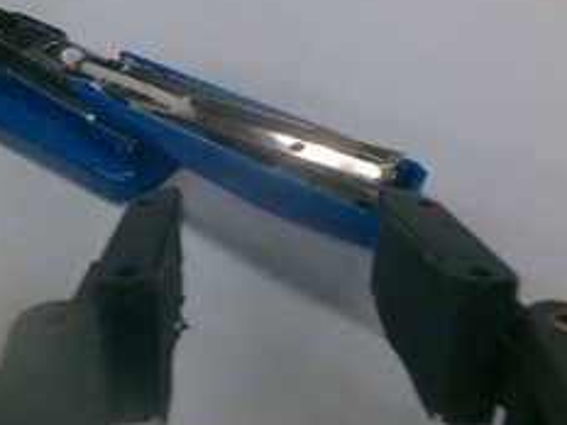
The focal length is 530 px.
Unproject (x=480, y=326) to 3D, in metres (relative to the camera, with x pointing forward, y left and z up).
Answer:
(0.074, -0.026, -0.015)

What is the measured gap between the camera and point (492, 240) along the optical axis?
0.168m

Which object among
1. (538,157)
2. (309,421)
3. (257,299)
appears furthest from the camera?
(538,157)

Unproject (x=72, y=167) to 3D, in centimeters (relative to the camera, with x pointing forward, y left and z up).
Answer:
(17.9, 7.4, 1.6)

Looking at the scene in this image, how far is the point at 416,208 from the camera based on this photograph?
9.1 centimetres

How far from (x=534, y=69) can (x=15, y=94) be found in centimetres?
20.7

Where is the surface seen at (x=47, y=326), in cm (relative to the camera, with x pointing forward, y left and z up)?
(6.5, 3.0, -1.4)

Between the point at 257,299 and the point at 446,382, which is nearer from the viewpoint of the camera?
the point at 446,382

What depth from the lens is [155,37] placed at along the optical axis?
9.66 inches

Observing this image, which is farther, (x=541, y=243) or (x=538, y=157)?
(x=538, y=157)

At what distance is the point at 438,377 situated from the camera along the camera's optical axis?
7.7 cm

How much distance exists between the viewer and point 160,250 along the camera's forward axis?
0.255 ft

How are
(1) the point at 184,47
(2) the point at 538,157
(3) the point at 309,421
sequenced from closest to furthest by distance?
(3) the point at 309,421 < (2) the point at 538,157 < (1) the point at 184,47

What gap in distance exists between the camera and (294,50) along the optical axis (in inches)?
9.34

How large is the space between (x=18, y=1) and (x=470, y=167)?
9.60 inches

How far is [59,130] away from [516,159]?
0.530ft

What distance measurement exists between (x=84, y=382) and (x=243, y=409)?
0.083m

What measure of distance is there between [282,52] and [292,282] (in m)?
0.121

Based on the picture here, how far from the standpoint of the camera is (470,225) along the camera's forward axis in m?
0.172

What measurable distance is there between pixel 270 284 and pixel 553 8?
20.1cm

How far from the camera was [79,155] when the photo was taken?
0.178m

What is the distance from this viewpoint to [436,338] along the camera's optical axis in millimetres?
77

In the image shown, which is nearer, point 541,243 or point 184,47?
point 541,243
